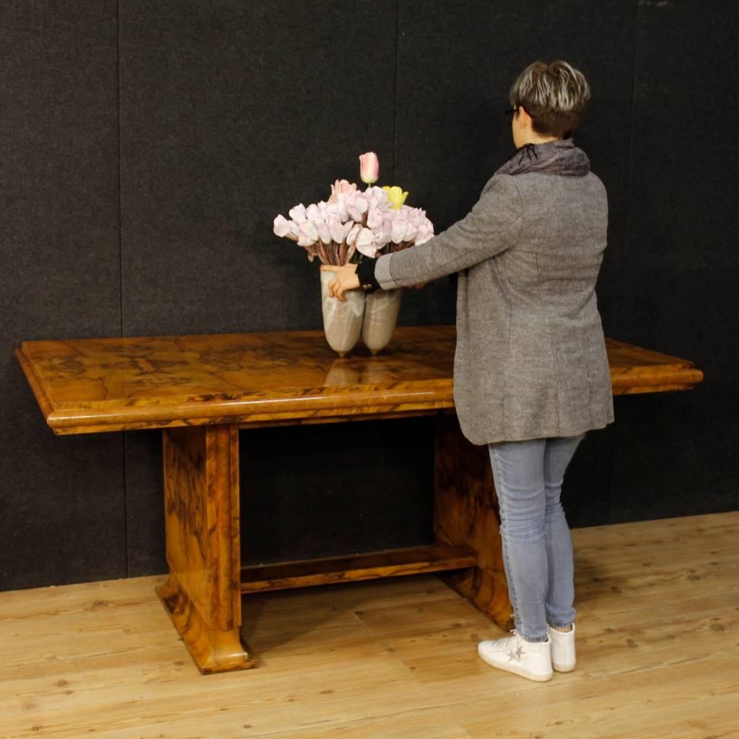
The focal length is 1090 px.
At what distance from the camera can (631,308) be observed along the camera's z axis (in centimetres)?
385

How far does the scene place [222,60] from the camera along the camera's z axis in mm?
3156

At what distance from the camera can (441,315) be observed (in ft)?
11.7

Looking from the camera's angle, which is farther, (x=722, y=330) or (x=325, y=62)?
(x=722, y=330)

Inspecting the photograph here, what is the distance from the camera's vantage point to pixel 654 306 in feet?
12.8

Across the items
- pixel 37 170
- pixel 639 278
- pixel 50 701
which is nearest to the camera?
pixel 50 701

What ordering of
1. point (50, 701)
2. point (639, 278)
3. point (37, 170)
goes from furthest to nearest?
point (639, 278)
point (37, 170)
point (50, 701)

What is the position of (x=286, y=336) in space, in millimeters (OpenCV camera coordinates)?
(-249, -98, 3264)

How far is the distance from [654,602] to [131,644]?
152 cm

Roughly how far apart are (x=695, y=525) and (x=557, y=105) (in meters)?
2.08

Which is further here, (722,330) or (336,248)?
(722,330)

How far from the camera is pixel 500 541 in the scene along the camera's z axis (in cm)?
306

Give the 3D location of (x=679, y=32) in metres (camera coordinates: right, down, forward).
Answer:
(1.06, -1.15, 3.73)

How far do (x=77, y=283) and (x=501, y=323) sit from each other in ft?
4.27

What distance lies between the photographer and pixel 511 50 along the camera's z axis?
11.4 ft

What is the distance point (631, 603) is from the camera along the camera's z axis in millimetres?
3227

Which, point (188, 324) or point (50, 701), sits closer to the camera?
point (50, 701)

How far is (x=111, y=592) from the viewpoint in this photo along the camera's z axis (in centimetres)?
321

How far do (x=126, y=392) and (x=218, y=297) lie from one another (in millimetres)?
897

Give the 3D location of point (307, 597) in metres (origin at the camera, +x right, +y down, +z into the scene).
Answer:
(-0.18, 0.67, 3.21)

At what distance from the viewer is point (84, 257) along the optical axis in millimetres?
3117

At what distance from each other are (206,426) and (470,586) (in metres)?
1.04

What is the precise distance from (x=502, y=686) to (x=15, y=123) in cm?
198
